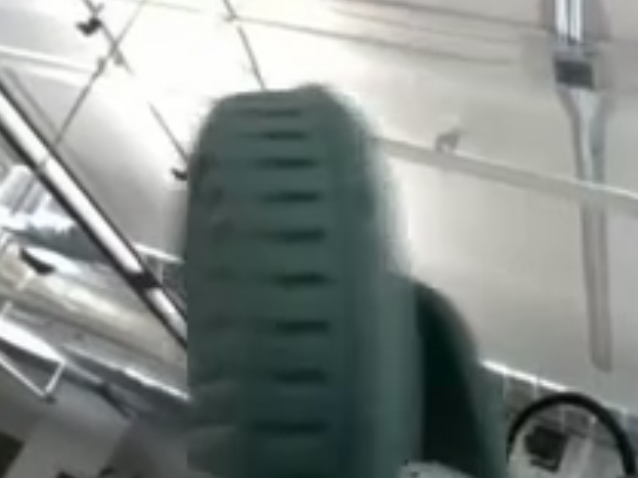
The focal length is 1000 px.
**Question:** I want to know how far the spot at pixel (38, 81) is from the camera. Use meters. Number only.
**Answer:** 4.576

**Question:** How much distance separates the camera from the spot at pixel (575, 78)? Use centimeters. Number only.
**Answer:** 304.1

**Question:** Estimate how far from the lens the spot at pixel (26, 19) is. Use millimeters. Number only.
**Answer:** 4182

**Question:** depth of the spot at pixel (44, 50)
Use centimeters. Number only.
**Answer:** 432.2

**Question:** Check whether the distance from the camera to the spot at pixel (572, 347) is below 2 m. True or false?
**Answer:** false

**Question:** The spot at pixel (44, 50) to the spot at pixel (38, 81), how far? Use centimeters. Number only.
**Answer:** 28.7

